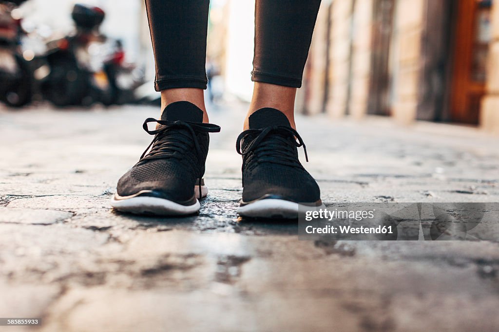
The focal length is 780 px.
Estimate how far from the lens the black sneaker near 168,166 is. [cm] The depth is 100.3 cm.
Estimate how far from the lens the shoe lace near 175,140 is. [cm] The depth is 103.8 cm.
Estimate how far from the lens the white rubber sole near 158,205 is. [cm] The depth is 95.5 cm.
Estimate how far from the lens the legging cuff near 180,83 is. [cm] The depth is 105.6 cm.
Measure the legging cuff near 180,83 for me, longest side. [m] I'd guess 0.072 m.
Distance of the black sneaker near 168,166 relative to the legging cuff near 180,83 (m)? Best guess: 0.124 m.
